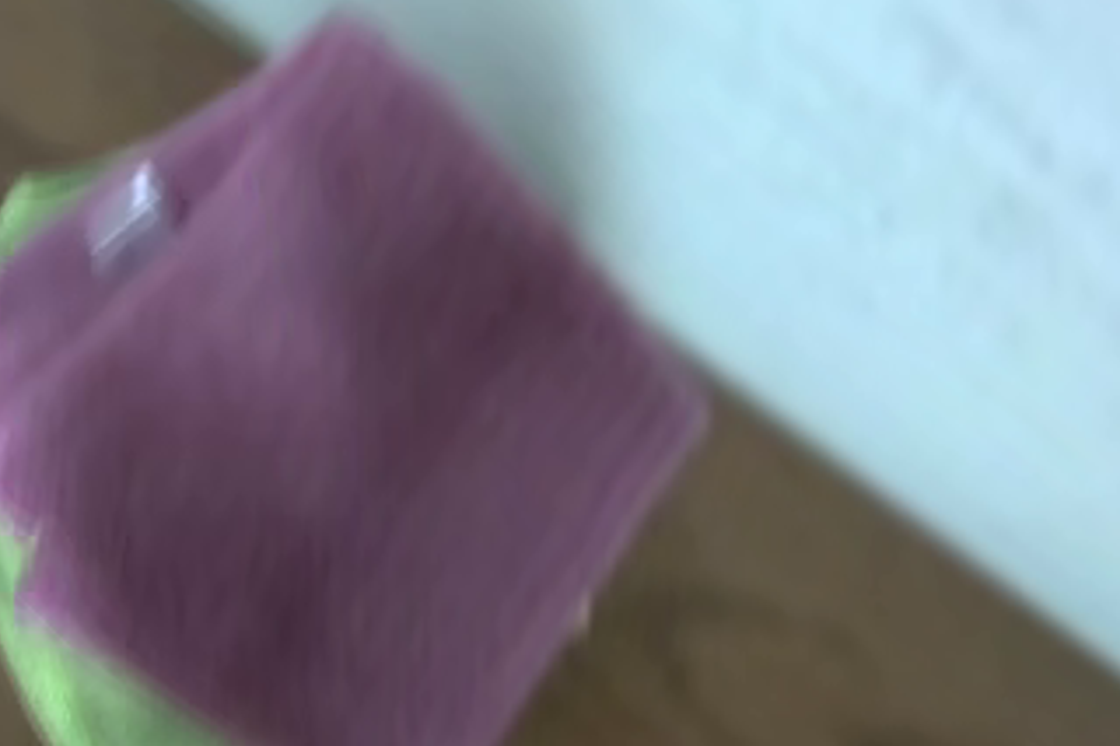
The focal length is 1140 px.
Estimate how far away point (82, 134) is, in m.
0.366
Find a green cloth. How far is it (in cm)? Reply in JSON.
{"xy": [103, 726], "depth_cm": 26.9}
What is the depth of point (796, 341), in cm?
46.1
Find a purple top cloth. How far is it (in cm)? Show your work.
Position in the image: (306, 446)
Edges: (60, 219), (583, 602)
Span in the image = √((583 − 60)² + (602 − 219)²) = 648 px
Real span ≈ 15.2 cm
Depth = focal length × real span / span in the image = 1140 × 15.2 / 648 = 26.7 cm
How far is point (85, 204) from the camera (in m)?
0.268
